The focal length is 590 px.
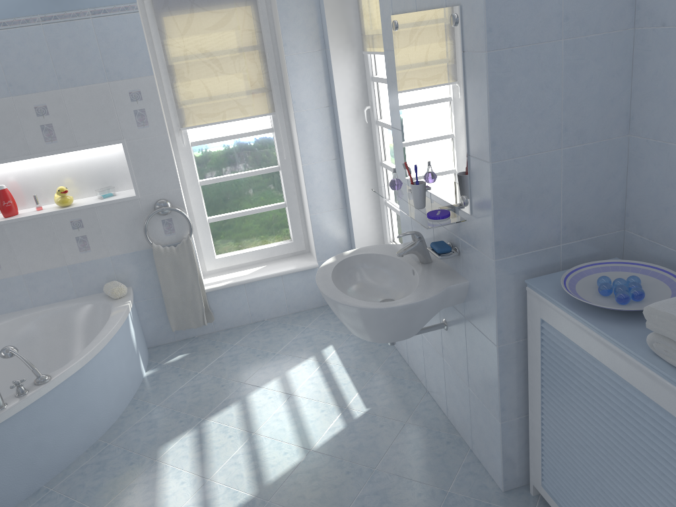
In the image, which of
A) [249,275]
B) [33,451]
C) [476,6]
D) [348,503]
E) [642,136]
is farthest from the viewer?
[249,275]

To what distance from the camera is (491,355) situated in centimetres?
214

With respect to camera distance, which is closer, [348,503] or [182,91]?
[348,503]

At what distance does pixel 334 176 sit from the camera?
3.79 metres

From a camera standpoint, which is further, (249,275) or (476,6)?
(249,275)

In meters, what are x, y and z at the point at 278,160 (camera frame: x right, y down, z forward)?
(-0.39, -0.62, 3.86)

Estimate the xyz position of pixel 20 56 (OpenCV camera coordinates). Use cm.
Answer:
(-169, -105, 312)

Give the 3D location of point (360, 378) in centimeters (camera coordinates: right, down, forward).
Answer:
(12, 68, 319)

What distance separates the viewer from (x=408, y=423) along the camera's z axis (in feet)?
9.15

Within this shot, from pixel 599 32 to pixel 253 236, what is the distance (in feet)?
8.72

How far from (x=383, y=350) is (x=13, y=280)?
2.23m

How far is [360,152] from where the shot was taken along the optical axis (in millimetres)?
3677

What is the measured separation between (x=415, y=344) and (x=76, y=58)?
2.39 m

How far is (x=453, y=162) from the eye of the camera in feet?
6.86

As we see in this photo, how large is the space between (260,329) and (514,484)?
6.59 feet

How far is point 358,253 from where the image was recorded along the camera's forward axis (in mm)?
2615

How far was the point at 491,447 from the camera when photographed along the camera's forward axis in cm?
233

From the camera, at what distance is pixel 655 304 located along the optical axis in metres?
1.43

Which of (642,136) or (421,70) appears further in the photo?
(421,70)

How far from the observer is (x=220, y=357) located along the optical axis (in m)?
3.60

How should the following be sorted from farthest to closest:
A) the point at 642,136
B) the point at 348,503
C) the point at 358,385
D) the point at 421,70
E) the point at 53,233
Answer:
the point at 53,233 → the point at 358,385 → the point at 348,503 → the point at 421,70 → the point at 642,136

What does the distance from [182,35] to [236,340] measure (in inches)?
74.4

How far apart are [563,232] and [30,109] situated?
2837 mm
